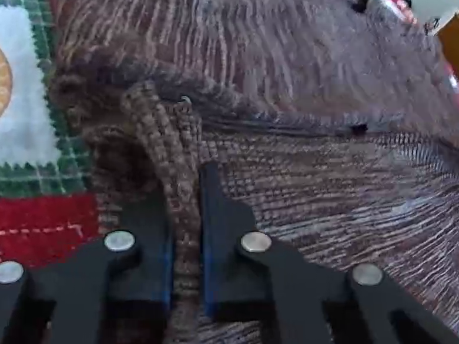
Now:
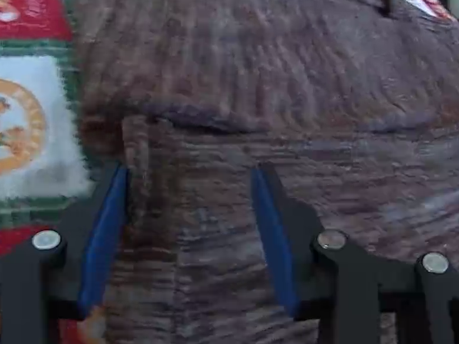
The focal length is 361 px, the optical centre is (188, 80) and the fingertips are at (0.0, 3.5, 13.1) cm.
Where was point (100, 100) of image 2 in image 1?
[77, 59]
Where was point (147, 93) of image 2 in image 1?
[131, 56]
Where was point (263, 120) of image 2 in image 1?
[245, 97]
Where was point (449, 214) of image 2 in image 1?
[414, 220]
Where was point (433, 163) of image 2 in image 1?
[402, 168]
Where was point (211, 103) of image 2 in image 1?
[197, 74]
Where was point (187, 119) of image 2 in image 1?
[172, 87]
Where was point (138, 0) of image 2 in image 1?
out of view
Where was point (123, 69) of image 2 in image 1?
[102, 28]
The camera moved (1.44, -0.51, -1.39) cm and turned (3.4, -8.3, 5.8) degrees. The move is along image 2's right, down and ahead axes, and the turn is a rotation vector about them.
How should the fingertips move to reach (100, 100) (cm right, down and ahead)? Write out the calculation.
In image 1: (77, 59)
Lens distortion: small
With the camera's turn undone = (77, 59) rotated by (-3.4, 8.3, -5.8) degrees = (132, 89)
Disparity in x = 132 - 100 = 32 px
Pixels from centre = 132 - 188 = -56 px
Depth = (focal length × move right - pixels from centre × move ahead) / disparity = (361 × 1.44 - (-56) × (-1.39)) / 32 = (519.84 - 77.84) / 32 = 442 / 32 = 13.8 cm
Right of the camera = (x - centre x) × depth / focal length = (100 - 188) × 13.8 / 361 = -3.4 cm
Down from the camera = (y - centre y) × depth / focal length = (100 - 80) × 13.8 / 361 = 0.8 cm
Offset = (right, down, depth) - fingertips = (-3.4, 0.8, 13.8) - (0.0, 3.5, 13.1) = (-3.4, -2.7, 0.7) cm
Is that point where the fingertips would close? no
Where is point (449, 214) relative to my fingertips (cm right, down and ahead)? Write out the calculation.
In image 1: (414, 220)
Lens distortion: too large to triangulate
Estimated depth ≈ 17.7 cm
Right of the camera ≈ 16.9 cm
Down from the camera ≈ 8.7 cm
Offset = (right, down, depth) - fingertips = (16.9, 8.7, 17.7) - (0.0, 3.5, 13.1) = (16.9, 5.2, 4.6) cm
Is that point where the fingertips would close? no
